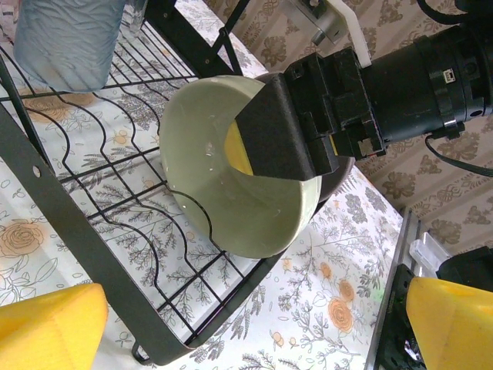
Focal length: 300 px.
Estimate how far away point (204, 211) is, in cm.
29.6
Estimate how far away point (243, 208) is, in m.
0.288
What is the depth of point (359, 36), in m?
0.182
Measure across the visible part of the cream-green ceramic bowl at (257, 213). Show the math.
Real span: about 14.5 cm
Opposite edges: (186, 84), (284, 248)
Span in the image = sqrt((284 - 186)^2 + (248 - 84)^2) = 191 px
